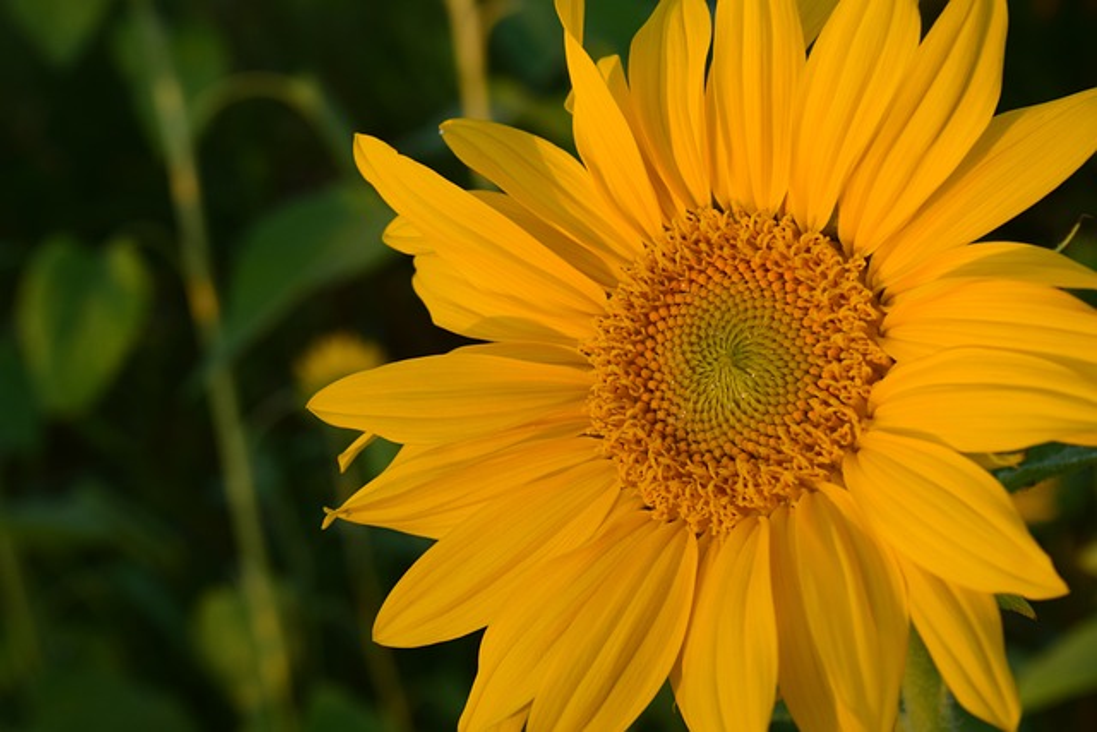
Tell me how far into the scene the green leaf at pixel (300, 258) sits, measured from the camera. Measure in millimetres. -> Estimated at 819 millimetres.
